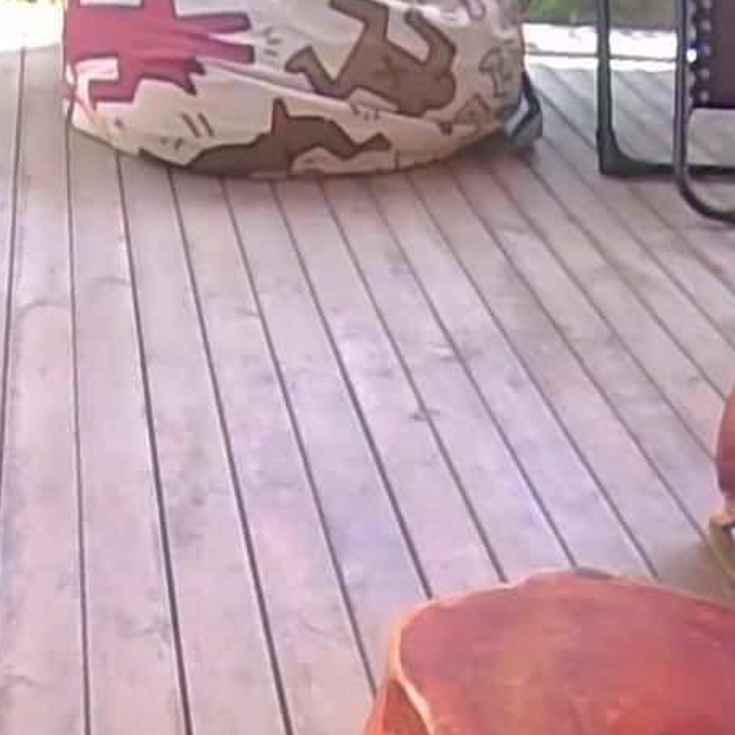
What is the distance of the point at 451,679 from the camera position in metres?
0.616

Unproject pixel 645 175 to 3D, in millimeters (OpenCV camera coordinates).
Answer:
(509, -350, 2016)

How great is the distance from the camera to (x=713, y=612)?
67.5 cm

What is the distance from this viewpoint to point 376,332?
4.906 ft

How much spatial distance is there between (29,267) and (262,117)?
450 millimetres

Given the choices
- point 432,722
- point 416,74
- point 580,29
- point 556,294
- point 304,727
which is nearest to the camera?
point 432,722

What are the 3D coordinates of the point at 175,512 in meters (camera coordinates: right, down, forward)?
(-0.204, 0.155, 1.154)

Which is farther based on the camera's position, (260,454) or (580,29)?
(580,29)

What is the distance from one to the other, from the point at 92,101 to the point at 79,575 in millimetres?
984

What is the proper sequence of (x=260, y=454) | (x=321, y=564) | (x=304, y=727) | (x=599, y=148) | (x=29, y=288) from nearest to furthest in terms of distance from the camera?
(x=304, y=727) < (x=321, y=564) < (x=260, y=454) < (x=29, y=288) < (x=599, y=148)

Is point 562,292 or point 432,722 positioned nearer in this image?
point 432,722

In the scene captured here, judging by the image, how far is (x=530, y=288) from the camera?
64.62 inches

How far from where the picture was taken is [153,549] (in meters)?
1.097

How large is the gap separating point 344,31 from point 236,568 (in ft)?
3.247

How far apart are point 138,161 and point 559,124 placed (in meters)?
0.850

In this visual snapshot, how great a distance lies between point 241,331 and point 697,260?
81.8 cm

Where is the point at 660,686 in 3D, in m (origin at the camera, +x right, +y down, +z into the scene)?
(0.169, 0.183, 0.624)

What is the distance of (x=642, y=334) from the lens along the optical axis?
1.599m

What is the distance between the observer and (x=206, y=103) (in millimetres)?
1728

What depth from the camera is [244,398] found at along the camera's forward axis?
4.395ft

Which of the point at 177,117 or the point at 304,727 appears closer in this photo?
the point at 304,727

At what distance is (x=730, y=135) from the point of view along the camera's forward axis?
2123 mm

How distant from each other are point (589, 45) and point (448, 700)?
7.767 feet
